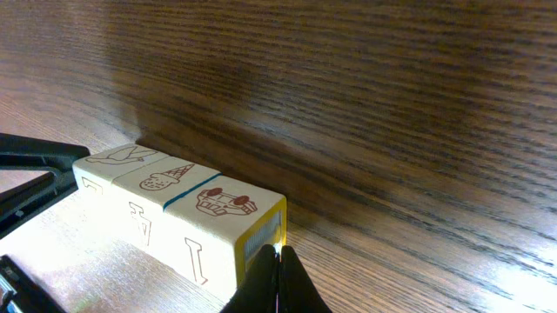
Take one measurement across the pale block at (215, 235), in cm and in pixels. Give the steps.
Actual span: about 4.2 cm
Edges: (178, 272), (263, 189)
Span in pixels = sqrt((263 - 178)^2 + (272 - 189)^2) = 119 px
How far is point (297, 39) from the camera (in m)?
0.082
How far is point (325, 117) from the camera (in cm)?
8.5
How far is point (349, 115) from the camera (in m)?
0.081
